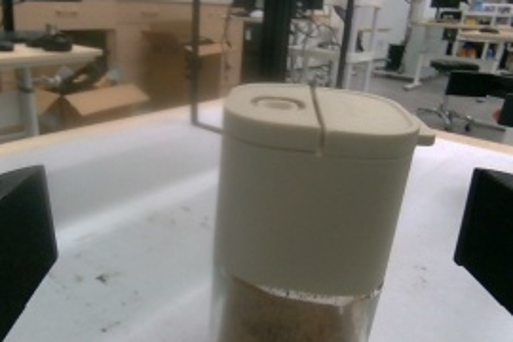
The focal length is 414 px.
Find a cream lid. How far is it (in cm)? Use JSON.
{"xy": [320, 116], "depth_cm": 12.0}
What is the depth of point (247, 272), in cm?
13.1
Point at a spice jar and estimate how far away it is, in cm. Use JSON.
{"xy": [304, 242], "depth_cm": 12.2}
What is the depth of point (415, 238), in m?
0.310
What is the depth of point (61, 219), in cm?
30.8
